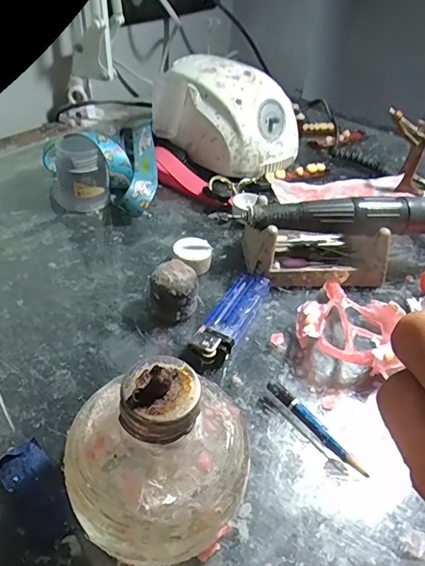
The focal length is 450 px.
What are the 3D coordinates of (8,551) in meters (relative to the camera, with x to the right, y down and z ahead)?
(-0.084, 0.111, 0.185)

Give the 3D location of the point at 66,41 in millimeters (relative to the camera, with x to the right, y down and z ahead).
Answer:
(-163, -269, 503)

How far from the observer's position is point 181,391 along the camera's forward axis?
163 millimetres

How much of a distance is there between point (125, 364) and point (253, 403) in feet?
0.254

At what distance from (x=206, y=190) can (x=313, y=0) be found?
0.424 metres

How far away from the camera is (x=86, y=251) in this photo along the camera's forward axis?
34.1 cm

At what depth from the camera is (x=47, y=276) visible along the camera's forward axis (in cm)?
31.7

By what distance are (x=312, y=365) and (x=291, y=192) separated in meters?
0.201

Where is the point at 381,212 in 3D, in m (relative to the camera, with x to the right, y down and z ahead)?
(0.119, -0.050, 0.317)

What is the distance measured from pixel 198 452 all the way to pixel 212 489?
14 millimetres

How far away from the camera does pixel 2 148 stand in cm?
45.8

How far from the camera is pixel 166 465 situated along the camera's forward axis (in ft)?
0.545

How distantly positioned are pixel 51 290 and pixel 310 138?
373mm

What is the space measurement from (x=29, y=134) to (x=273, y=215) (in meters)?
0.318

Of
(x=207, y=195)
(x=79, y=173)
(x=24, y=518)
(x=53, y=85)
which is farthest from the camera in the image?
(x=53, y=85)

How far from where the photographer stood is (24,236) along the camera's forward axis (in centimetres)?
34.8

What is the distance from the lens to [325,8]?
0.637 meters

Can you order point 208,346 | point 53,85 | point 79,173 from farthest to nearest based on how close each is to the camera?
point 53,85 → point 79,173 → point 208,346

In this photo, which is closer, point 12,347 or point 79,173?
point 12,347

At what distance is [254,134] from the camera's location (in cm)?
41.7

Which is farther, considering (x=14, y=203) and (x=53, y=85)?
(x=53, y=85)

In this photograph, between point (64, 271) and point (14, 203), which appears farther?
point (14, 203)

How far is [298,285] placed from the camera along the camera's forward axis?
326 millimetres
